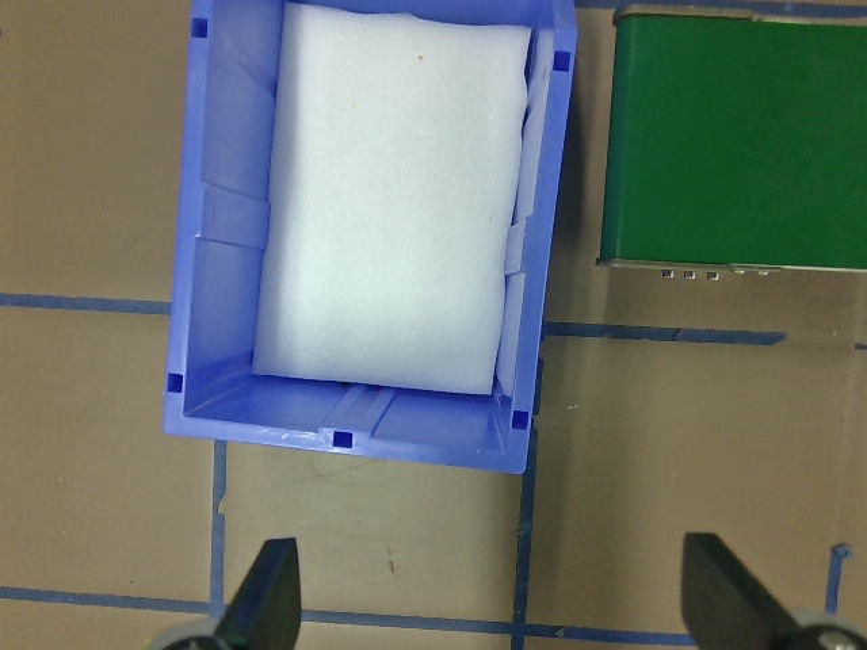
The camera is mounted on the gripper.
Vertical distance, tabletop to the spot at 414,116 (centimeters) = 3.2
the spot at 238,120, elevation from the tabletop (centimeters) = 8.7
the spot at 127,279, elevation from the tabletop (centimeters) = 0.0
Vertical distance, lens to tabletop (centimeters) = 46.6
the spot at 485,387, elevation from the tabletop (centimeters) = 3.3
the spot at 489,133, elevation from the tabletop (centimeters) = 3.2
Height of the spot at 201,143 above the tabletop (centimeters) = 13.2
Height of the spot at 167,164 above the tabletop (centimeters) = 0.0
